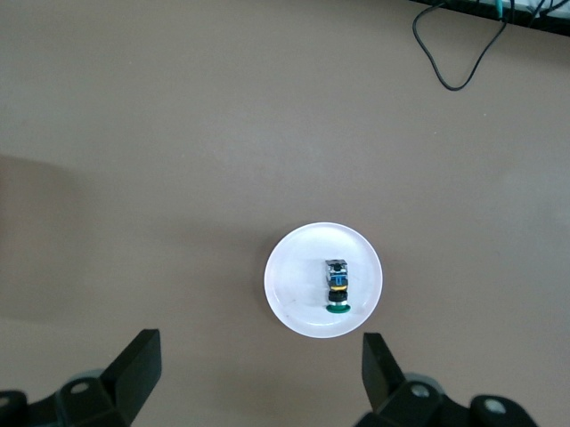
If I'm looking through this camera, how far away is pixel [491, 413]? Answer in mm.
93mm
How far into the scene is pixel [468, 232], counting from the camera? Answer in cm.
56.1cm
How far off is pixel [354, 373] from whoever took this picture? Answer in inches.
22.6in
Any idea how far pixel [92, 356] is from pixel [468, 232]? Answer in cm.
64.8cm
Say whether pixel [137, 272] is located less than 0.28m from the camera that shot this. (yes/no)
no
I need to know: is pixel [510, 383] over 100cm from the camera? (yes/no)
no
